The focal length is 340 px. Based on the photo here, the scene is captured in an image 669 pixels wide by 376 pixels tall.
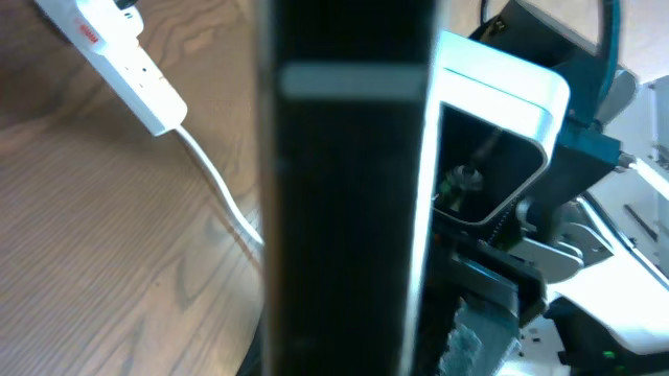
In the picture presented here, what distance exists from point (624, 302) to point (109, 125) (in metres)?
0.505

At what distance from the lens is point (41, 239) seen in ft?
0.913

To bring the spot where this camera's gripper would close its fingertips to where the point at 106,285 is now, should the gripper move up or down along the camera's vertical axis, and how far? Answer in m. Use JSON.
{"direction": "down", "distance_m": 0.057}

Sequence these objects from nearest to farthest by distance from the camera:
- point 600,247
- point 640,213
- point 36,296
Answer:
point 600,247, point 36,296, point 640,213

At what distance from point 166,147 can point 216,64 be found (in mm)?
223

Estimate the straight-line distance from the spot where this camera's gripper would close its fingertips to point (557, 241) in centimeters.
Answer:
15.6

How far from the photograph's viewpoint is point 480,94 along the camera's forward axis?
6.6cm

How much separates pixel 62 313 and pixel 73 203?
9.7 centimetres

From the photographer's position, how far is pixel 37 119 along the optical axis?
0.995 ft

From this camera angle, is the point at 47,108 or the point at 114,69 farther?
the point at 114,69

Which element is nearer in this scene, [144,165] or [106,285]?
[106,285]

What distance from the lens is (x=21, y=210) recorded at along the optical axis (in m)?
0.273

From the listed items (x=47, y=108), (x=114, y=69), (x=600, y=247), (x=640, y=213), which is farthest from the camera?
(x=640, y=213)

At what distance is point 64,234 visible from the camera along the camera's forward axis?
29.4cm

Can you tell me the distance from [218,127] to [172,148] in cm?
11.1

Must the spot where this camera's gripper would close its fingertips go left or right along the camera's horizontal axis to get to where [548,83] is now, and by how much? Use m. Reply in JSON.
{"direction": "right", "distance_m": 0.043}

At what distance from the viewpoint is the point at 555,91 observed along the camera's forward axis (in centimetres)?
6.7

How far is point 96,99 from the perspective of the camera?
360 millimetres

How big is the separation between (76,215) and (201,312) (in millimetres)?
171

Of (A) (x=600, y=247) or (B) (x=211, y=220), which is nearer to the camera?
(A) (x=600, y=247)

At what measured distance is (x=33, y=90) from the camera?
308 millimetres

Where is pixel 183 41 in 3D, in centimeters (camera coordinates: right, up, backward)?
(-23.6, 22.7, -51.9)

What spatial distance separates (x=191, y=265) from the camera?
406 mm

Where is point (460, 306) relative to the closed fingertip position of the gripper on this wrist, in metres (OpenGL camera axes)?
(0.038, -0.002, -0.007)

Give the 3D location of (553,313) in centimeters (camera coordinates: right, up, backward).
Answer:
(23.0, -13.4, -35.8)

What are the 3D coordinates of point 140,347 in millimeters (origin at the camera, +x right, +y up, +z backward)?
(-189, -153, -323)

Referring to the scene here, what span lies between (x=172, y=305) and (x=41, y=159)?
0.188 m
